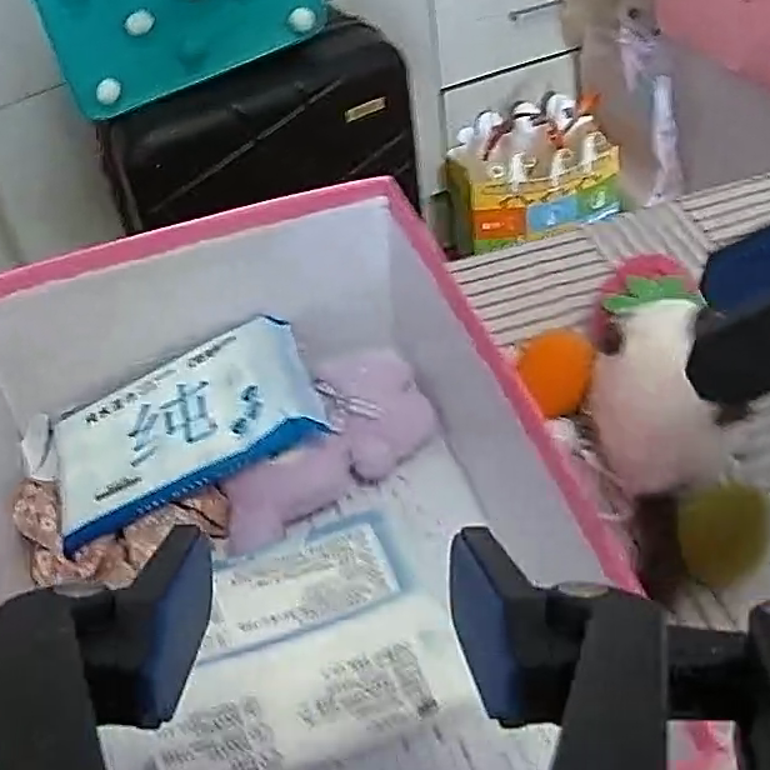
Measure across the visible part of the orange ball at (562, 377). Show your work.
Physical size ≈ 4.0 cm
Endpoints: (545, 333), (577, 413)
Apparent size = √((577 − 545)² + (413 − 333)²) = 86 px
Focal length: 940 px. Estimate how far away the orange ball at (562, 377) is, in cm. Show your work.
Distance from the camera = focal length × physical size / apparent size = 940 × 4.0 / 86 = 43.7 cm
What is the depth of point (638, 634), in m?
0.094
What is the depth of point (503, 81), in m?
1.382
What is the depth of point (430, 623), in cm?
34.4
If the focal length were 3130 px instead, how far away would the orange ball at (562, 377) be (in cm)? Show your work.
Distance from the camera = focal length × physical size / apparent size = 3130 × 4.0 / 86 = 145.6 cm
